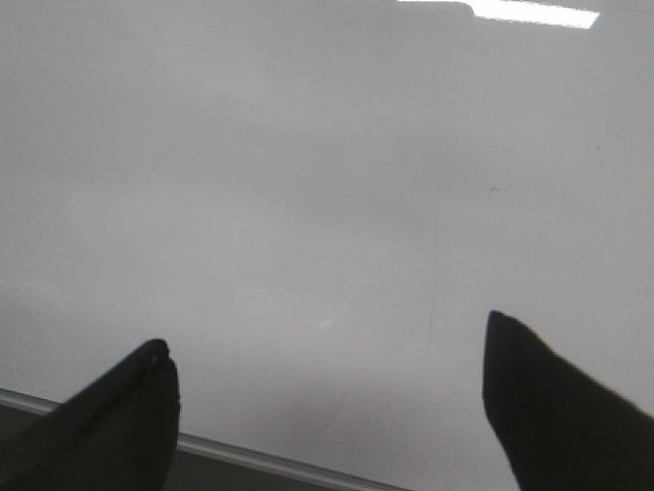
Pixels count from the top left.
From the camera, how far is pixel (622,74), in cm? Roughly 24.5 cm.
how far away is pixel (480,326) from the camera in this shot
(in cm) Roughly 32.1 cm.
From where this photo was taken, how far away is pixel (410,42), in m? Roughly 0.258 m.
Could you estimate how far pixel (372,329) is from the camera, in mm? Roughly 338 mm.
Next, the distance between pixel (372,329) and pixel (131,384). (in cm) Roughly 25.8 cm.
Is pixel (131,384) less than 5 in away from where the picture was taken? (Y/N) Y.
